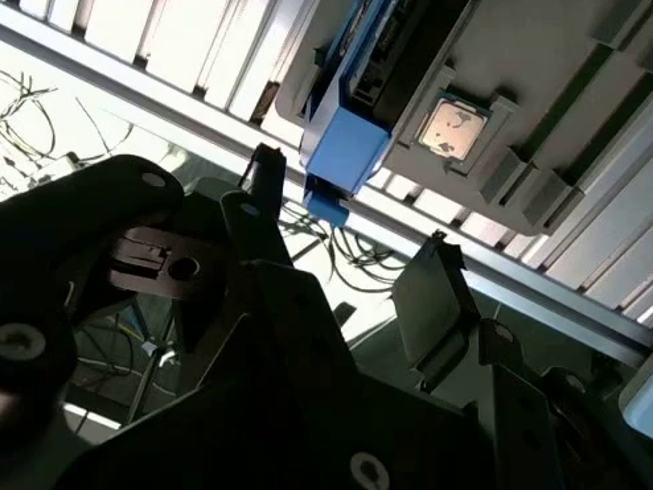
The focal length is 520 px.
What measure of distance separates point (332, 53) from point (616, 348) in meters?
0.340

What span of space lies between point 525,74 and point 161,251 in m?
0.287

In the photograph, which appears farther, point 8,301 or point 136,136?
point 136,136

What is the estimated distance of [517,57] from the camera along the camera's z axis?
315mm

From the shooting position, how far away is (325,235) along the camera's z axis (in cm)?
134.4

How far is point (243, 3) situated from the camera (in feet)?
1.004

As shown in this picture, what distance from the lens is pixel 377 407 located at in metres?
0.080

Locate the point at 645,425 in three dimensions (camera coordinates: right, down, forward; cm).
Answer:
(26.5, 15.1, 43.6)

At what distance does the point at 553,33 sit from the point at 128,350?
1474 millimetres

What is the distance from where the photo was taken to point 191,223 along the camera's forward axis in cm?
10.4

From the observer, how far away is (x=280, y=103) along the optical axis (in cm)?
33.0

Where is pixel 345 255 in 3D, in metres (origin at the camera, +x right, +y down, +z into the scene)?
(0.049, 0.028, 1.379)

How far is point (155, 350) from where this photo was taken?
1.063 meters

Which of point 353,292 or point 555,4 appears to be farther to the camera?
point 353,292

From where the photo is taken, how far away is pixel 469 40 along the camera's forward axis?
309mm

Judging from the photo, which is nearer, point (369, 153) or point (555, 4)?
point (369, 153)

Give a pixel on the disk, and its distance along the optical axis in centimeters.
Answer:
(349, 141), 18.3 centimeters

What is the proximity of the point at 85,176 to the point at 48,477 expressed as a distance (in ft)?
0.178
